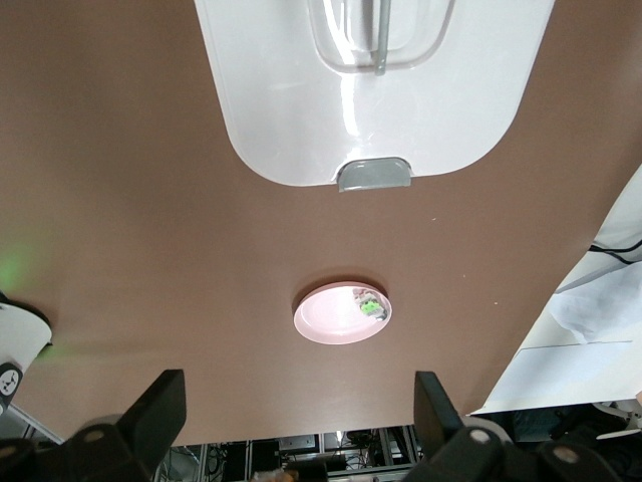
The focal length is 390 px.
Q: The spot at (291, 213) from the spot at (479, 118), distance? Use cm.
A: 30.9 centimeters
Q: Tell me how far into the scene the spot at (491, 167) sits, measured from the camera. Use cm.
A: 53.6 centimeters
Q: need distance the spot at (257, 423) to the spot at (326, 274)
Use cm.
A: 64.8 centimeters
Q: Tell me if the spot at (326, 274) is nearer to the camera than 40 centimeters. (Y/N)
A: N
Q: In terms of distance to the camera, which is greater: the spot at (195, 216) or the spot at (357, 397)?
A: the spot at (357, 397)
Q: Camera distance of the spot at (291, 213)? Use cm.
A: 56.2 centimeters
